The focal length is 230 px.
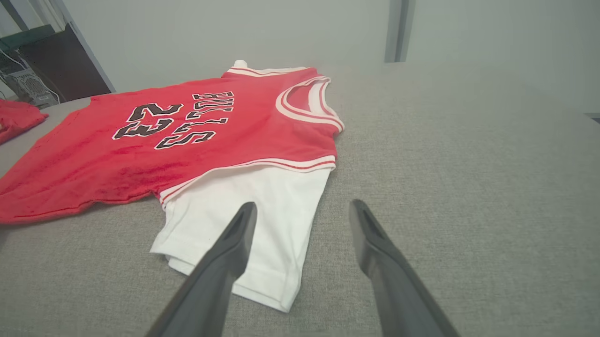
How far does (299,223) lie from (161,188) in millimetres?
132

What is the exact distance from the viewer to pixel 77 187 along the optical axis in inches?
8.44

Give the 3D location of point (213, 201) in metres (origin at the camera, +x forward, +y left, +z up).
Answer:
(0.190, 0.071, -0.012)

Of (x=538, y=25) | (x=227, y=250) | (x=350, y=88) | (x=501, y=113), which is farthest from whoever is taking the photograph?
(x=538, y=25)

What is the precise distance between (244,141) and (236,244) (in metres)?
0.183

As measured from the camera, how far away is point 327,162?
204mm

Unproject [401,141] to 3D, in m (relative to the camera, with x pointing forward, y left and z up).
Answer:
(0.235, -0.104, 0.047)

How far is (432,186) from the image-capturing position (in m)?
0.196

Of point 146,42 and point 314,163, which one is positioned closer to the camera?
point 314,163

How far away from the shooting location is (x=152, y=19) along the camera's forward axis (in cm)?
67.3

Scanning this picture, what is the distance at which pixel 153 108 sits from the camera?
0.337 m

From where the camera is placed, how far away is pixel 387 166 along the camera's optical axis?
21.4 cm

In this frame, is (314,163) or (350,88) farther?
(350,88)

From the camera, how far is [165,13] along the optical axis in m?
0.660

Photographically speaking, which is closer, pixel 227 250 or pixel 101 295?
pixel 227 250

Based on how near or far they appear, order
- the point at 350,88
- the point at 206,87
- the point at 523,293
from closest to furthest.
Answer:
the point at 523,293 < the point at 350,88 < the point at 206,87

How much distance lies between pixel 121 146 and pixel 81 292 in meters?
0.171

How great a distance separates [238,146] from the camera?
241 mm

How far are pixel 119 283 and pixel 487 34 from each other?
3.174 ft

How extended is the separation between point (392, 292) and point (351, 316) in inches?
3.56

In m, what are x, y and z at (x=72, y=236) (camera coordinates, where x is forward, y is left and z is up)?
(0.202, 0.205, -0.044)

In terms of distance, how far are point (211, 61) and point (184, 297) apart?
857 millimetres

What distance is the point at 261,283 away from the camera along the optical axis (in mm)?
156
